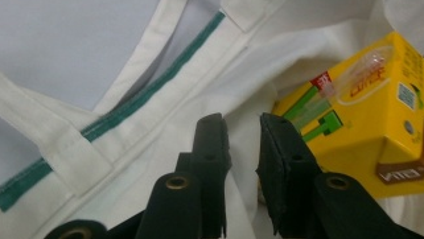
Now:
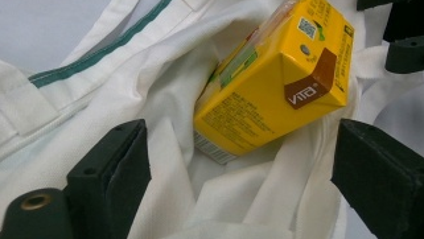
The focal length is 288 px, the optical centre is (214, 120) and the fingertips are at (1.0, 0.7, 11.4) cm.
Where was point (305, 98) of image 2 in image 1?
[403, 178]
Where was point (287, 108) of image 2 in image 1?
[375, 181]
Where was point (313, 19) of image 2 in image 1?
[410, 81]
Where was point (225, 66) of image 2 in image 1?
[288, 111]
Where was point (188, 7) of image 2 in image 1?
[238, 28]
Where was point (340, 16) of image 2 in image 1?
out of view
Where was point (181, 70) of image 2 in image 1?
[241, 115]
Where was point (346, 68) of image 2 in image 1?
out of view
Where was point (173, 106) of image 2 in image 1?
[236, 162]
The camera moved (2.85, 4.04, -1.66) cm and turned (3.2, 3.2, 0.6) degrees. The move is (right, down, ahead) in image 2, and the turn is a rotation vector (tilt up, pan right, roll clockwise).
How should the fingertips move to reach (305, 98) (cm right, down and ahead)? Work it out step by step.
Same point in image 1: (403, 178)
Lens distortion: small
Without the rotation = (403, 178) rotated by (-3.2, -3.2, -0.6) degrees = (384, 191)
Parallax in y = 191 − 98 = 93 px
Pixels from centre = 191 − 120 = 71 px
Depth = (focal length × move down − pixels from centre × move ahead) / parallax = (288 × 4.04 − 71 × (-1.66)) / 93 = (1163.52 − (-117.86)) / 93 = 1281.38 / 93 = 13.8 cm
Right of the camera = (x − centre x) × depth / focal length = (305 − 214) × 13.8 / 288 = 4.4 cm
Down from the camera = (y − centre y) × depth / focal length = (98 − 120) × 13.8 / 288 = -1.1 cm
Offset = (right, down, depth) − fingertips = (4.4, -1.1, 13.8) − (1.0, 0.7, 11.4) = (3.4, -1.8, 2.4) cm
Would the fingertips close on that exact spot? no
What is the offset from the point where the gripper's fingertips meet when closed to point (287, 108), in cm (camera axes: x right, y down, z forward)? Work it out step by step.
Same point in image 1: (375, 181)
Lens distortion: small
Without the rotation = (375, 181) rotated by (-3.2, -3.2, -0.6) degrees = (357, 194)
Parallax in y = 194 − 108 = 86 px
Pixels from centre = 194 − 120 = 74 px
Depth = (focal length × move down − pixels from centre × move ahead) / parallax = (288 × 4.04 − 74 × (-1.66)) / 86 = (1163.52 − (-122.84)) / 86 = 1286.36 / 86 = 15.0 cm
Right of the camera = (x − centre x) × depth / focal length = (287 − 214) × 15.0 / 288 = 3.8 cm
Down from the camera = (y − centre y) × depth / focal length = (108 − 120) × 15.0 / 288 = -0.6 cm
Offset = (right, down, depth) − fingertips = (3.8, -0.6, 15.0) − (1.0, 0.7, 11.4) = (2.8, -1.3, 3.6) cm
Would the fingertips close on that exact spot? no
